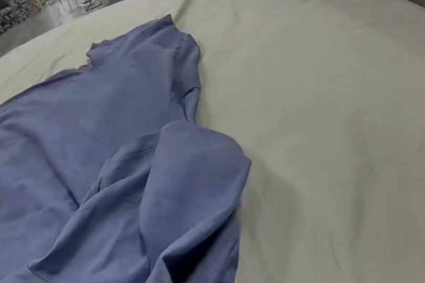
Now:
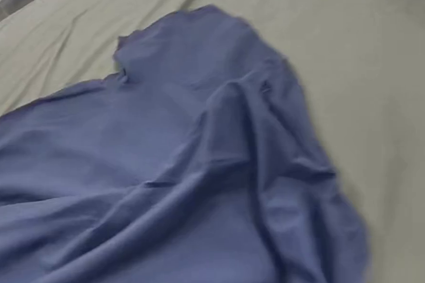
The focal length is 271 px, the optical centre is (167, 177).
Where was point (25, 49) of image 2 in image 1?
[7, 91]
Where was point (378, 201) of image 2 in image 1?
[349, 206]
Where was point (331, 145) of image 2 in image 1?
[297, 158]
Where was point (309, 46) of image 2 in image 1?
[274, 69]
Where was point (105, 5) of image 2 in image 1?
[83, 48]
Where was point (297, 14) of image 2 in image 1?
[262, 41]
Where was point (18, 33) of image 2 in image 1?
[2, 76]
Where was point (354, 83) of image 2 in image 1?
[318, 98]
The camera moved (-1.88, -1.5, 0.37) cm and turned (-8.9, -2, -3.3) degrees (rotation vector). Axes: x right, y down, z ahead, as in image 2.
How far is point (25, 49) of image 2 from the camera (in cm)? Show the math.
Same point in image 1: (7, 91)
Lens distortion: too large to triangulate
Depth by eye ≈ 50.0 cm
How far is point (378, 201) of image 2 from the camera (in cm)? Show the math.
Same point in image 1: (349, 206)
Lens distortion: too large to triangulate
Depth by eye ≈ 16.4 cm
